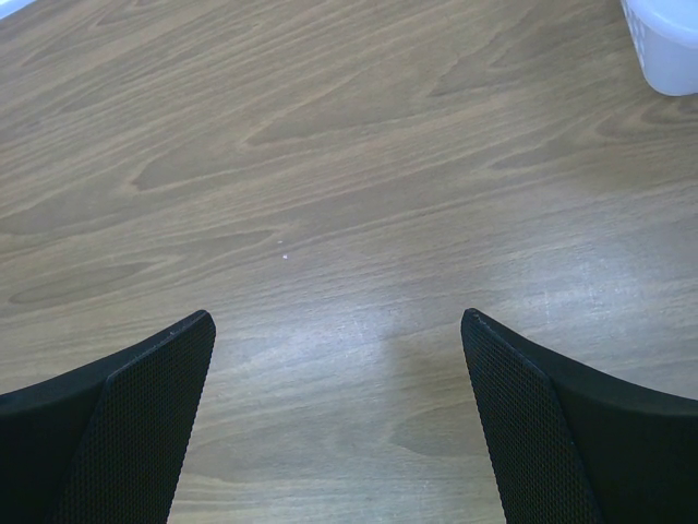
1. Work out how far the spot at pixel (589, 132) is from the spot at pixel (163, 258). I need it in centimetres.
29.3 centimetres.
2. Using depth, how far is the spot at pixel (163, 314) from the spot at pixel (600, 421) in centimetres?
30.1 centimetres.
3. Taking depth into account, what's the distance between the spot at pixel (299, 264) and the spot at pixel (428, 491) in centimetres?
15.3 centimetres.
4. How far into the scene is the spot at pixel (600, 421), counting from the camera in centimetres?
6.6 centimetres.
5. What's the depth of the spot at pixel (163, 258) in this frame in centimetres?
31.9 centimetres.
6. how far away is the spot at pixel (428, 491) from the camera in this shot
I need it in centimetres.
23.1 centimetres.
